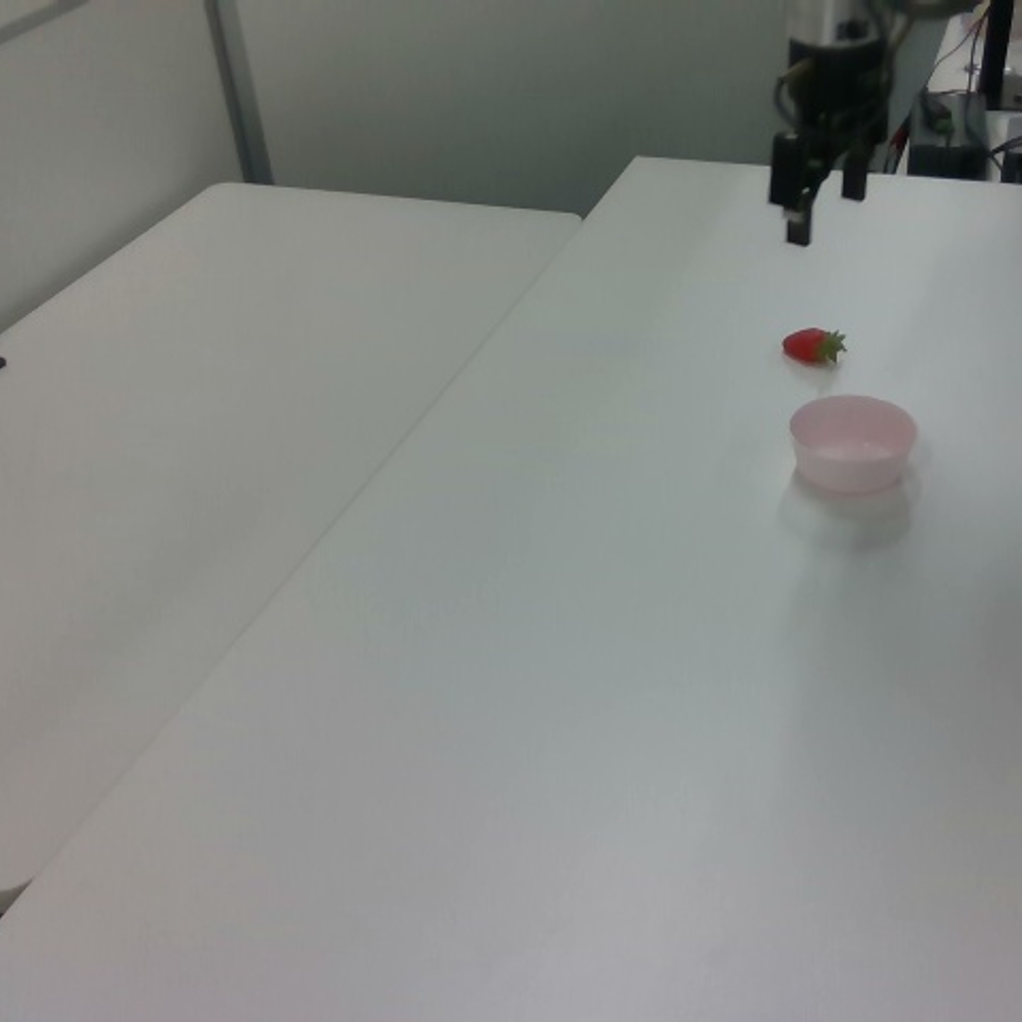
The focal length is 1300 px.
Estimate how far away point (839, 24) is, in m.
0.97
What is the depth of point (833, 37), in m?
0.98
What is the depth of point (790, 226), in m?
1.08
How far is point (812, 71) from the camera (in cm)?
101.0
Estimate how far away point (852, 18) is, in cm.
96.8
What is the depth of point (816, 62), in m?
1.01
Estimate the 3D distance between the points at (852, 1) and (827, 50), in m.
0.07
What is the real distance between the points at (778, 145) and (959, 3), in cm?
20.3
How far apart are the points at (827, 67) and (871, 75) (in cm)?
3.8
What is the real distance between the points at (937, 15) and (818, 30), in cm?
12.6
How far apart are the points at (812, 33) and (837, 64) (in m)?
0.03
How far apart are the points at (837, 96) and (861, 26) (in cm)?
6.2
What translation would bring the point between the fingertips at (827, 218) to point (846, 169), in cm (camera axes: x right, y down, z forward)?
1.9, -4.6, 1.2
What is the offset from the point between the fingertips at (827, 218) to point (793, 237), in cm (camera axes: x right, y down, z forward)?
-3.6, 2.4, -3.6
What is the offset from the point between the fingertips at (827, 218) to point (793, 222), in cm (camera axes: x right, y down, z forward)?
-3.8, 1.4, -4.5
